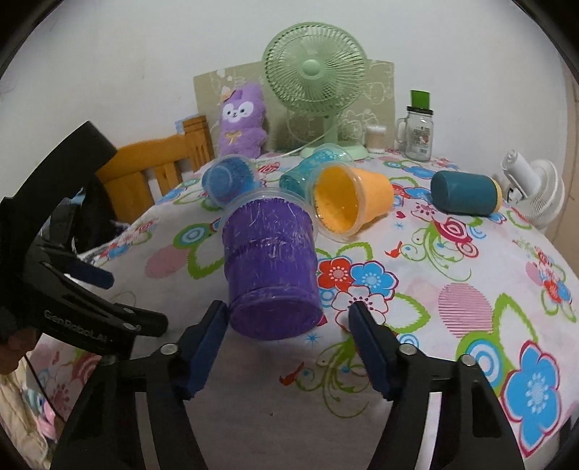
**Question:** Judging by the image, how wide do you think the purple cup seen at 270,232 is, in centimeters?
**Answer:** Something like 5 centimeters.

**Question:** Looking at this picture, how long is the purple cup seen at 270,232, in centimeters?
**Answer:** Around 9 centimeters long.

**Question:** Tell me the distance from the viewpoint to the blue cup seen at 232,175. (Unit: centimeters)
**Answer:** Depth: 30 centimeters.

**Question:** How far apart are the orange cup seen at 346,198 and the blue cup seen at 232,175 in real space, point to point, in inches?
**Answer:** 7 inches or so.

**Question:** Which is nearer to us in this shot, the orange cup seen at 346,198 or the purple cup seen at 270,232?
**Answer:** The purple cup sits closer.

